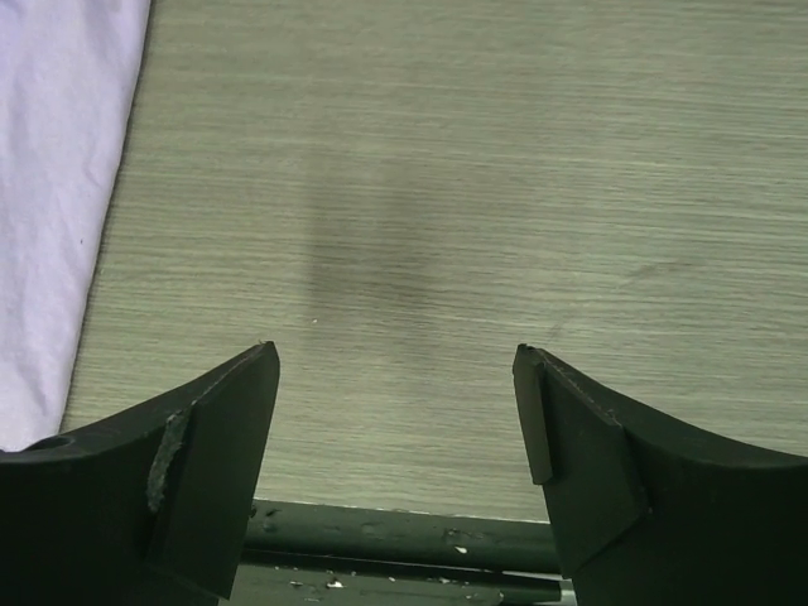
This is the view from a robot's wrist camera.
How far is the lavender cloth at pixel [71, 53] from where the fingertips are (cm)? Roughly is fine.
Roughly 23 centimeters.
